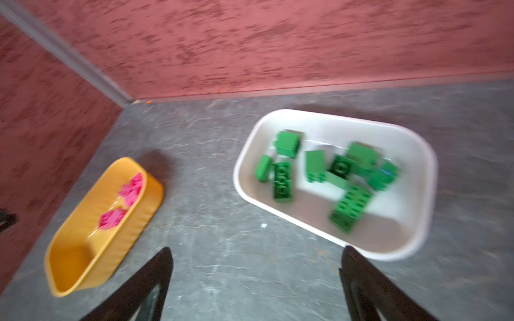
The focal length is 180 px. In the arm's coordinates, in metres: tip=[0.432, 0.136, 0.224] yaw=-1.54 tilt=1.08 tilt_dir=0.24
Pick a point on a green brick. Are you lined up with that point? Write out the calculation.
Green brick: at (263, 168)
Spot straight below the gripper: (304, 271)
Gap right in the image ≈ -0.043 m
Gap up in the image ≈ 0.144 m
Image right, in the arm's axes = (cos(yaw), sin(yaw)) = (cos(-1.54), sin(-1.54)) = (0.031, -1.000)
Image up, in the arm's axes = (-sin(yaw), cos(yaw)) = (1.000, 0.031)
Move = gap right × image right + gap up × image up = -0.043 × (0.031, -1.000) + 0.144 × (1.000, 0.031) = (0.143, 0.047) m
Goal = tip + move = (0.432, 0.136) + (0.143, 0.047) = (0.575, 0.183) m
Length of the move = √(0.143² + 0.047²) = 0.151 m
Lined up (within 0.02 m)? 0.151 ≥ 0.02, so no
